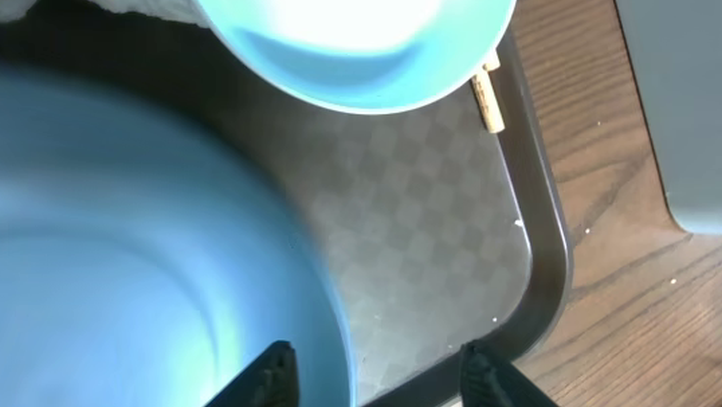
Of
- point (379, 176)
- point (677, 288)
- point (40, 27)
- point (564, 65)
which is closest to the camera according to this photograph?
point (40, 27)

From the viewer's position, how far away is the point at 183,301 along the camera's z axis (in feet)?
0.57

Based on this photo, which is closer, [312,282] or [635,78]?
[312,282]

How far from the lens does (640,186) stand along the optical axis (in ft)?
0.81

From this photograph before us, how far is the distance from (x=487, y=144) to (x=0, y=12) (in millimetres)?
193

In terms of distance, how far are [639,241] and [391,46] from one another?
0.19 meters

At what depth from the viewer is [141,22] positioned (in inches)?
6.40

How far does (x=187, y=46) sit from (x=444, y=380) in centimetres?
18.7

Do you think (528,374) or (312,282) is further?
(528,374)

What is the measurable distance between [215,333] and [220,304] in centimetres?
1.2

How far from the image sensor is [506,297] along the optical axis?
0.22 meters

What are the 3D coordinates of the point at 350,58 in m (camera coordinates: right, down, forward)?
(-0.004, -0.062, 0.188)

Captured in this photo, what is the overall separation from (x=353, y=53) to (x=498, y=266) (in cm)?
12.6

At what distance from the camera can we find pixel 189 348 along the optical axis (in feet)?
0.58

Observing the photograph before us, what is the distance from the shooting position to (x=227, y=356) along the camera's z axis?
7.10 inches

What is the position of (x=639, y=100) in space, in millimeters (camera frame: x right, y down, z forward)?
(158, -59, 240)

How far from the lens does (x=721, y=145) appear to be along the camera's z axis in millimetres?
212

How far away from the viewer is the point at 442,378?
212 millimetres

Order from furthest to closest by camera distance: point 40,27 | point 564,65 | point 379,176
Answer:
point 564,65 > point 379,176 > point 40,27

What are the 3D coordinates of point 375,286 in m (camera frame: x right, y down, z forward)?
(0.007, 0.039, 0.202)

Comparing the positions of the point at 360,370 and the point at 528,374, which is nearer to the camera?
the point at 360,370

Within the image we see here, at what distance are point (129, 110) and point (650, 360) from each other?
0.31 meters

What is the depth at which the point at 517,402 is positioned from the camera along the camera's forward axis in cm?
6.4
